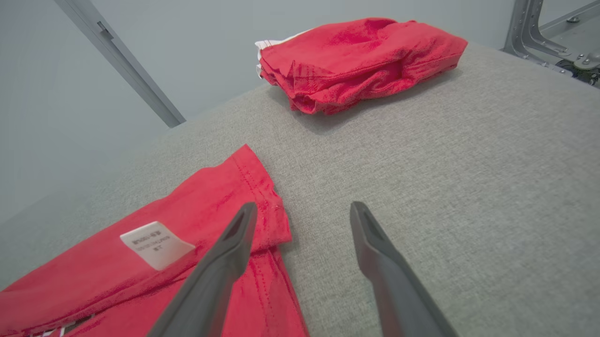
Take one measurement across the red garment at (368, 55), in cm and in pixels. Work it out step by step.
True span ≈ 14.7 cm
Edge pixels: (278, 85), (444, 31)
Span in the image = √((444 − 278)² + (85 − 31)²) = 175 px
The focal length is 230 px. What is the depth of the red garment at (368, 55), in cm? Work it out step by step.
Depth = focal length × true span ÷ span in the image = 230 × 14.7 ÷ 175 = 19.3 cm
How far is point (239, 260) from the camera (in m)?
0.083
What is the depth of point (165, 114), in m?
0.621
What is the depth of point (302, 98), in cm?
19.8
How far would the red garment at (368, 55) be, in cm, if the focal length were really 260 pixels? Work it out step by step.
Depth = focal length × true span ÷ span in the image = 260 × 14.7 ÷ 175 = 21.8 cm
